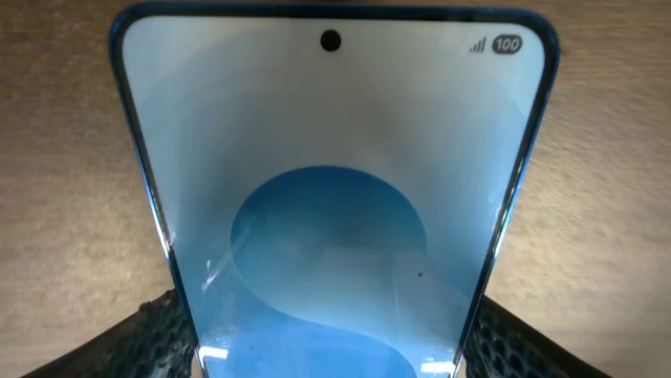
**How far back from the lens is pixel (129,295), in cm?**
14.1cm.

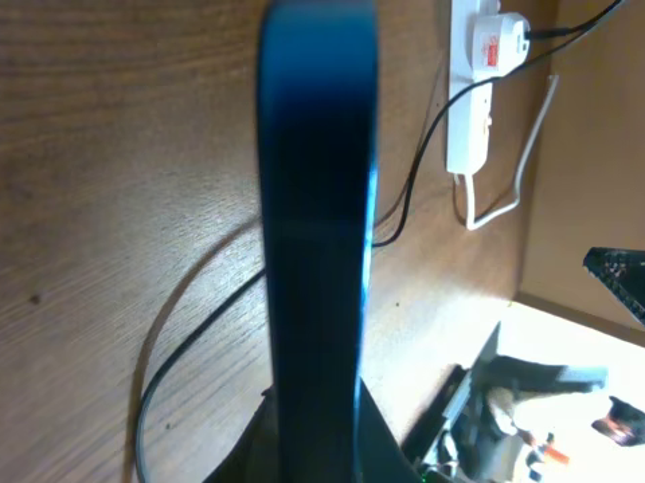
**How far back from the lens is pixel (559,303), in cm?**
88.5cm.

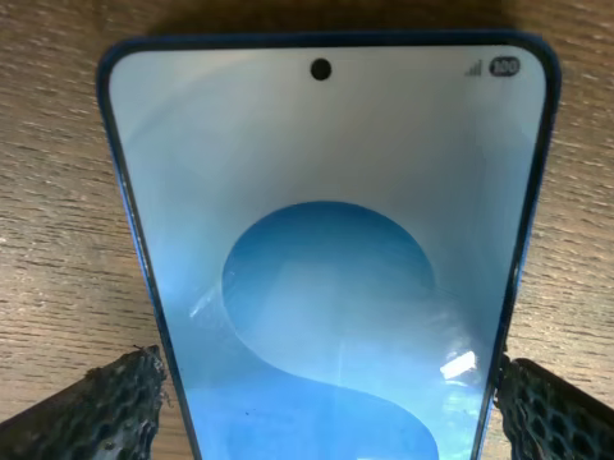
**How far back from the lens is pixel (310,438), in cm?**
10.5cm.

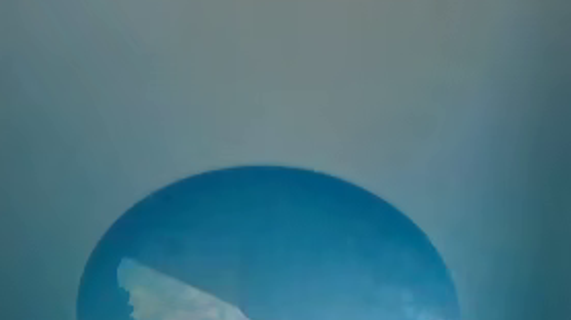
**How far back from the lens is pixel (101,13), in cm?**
6.5cm.

